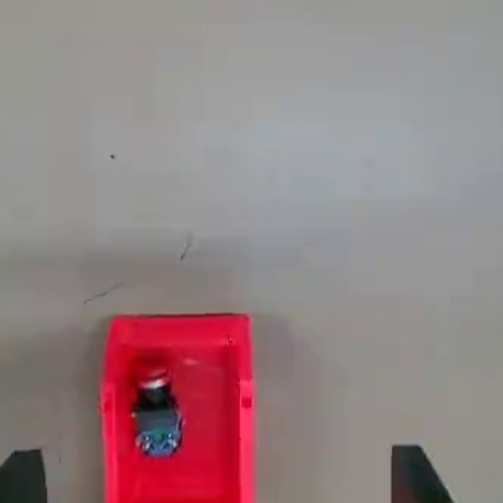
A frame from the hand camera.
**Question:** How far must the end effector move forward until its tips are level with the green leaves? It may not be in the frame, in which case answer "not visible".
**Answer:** not visible

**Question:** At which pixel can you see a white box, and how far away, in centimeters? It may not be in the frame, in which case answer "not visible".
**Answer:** not visible

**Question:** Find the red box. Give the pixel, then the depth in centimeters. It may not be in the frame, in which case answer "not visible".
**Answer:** (178, 433), 48.7 centimetres

